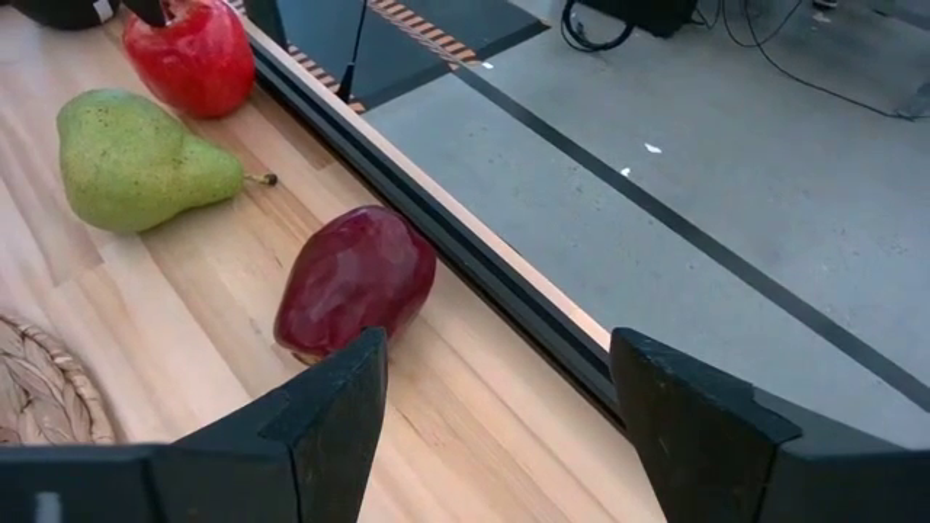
Input: From the camera's view, which side of the loose pear, right or left, is farther from the gripper?
Output: left
Input: Scanning the photo from top to bottom, do you reach the loose pear after the dark red fruit seen at <353, 281>?
Output: no
Input: After rotating the photo 90 degrees clockwise, is the dark red fruit seen at <353, 281> higher or lower than the loose pear?
Output: lower
